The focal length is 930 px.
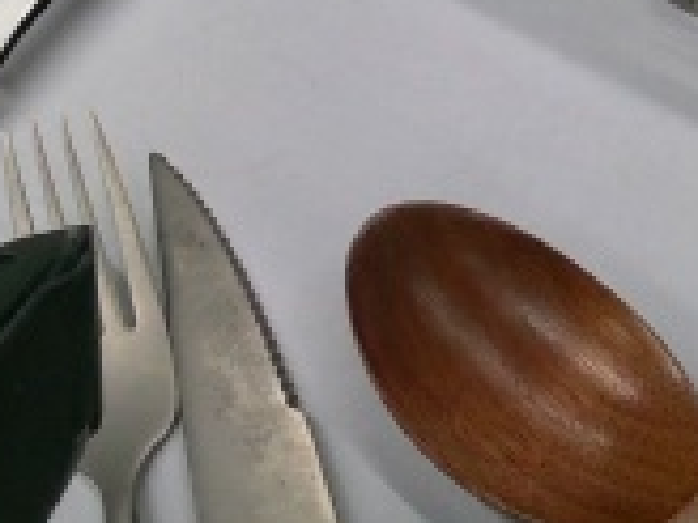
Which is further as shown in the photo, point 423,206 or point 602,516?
point 423,206

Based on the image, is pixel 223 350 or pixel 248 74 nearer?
pixel 223 350

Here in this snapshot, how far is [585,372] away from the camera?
14.5 centimetres

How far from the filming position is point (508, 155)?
0.616 feet

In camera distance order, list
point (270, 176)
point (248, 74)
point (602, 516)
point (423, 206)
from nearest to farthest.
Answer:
point (602, 516) → point (423, 206) → point (270, 176) → point (248, 74)

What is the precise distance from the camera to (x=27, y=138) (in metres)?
0.20

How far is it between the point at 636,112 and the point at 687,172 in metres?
0.02

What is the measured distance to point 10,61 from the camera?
218 mm

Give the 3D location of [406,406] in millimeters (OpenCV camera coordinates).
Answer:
(9, 22, 142)

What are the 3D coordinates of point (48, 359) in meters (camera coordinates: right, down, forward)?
(-0.025, 0.008, 0.080)

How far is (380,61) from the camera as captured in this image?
0.684 ft

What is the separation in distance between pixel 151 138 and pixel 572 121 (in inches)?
3.53

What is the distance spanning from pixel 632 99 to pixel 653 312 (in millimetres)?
55

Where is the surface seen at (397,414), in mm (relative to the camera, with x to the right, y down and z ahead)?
(7, 23, 142)

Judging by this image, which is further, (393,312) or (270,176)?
(270,176)

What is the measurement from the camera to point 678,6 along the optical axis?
0.21m

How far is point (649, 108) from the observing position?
0.19 m

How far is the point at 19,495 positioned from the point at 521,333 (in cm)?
9.0

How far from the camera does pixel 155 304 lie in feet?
0.56

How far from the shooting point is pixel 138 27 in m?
0.22

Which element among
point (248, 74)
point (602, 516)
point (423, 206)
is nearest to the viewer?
point (602, 516)

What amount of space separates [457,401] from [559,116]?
7.8cm

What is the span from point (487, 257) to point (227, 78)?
85 mm
